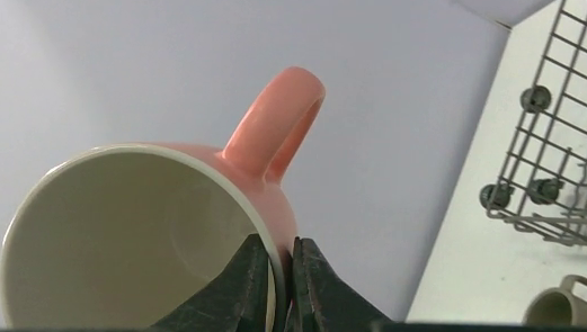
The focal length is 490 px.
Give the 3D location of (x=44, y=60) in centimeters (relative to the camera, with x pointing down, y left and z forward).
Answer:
(-17.4, 41.0, 80.4)

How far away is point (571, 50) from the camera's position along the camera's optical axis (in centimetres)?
67.6

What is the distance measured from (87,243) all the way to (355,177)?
0.71 metres

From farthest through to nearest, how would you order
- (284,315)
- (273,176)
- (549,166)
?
(549,166) > (273,176) > (284,315)

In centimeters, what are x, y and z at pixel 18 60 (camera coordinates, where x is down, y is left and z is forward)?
(-17.3, 45.1, 79.9)

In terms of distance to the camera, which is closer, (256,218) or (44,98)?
(256,218)

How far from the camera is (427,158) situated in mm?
870

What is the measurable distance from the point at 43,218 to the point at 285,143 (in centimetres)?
7.4

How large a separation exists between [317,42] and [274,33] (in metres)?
0.08

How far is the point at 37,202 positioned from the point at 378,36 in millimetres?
816

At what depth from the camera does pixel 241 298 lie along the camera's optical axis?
3.65 inches

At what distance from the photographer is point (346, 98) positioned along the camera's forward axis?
86.2 centimetres

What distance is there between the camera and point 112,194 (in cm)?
15.4

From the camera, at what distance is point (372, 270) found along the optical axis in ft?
2.74

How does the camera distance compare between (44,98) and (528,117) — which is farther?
(44,98)

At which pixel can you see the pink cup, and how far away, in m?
(119,242), 0.165 m

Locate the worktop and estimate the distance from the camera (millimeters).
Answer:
[491,287], 618 millimeters

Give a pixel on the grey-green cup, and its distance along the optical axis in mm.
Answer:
(565,305), 440 mm

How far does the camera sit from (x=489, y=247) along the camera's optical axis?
0.66m

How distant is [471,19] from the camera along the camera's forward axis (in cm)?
90.9
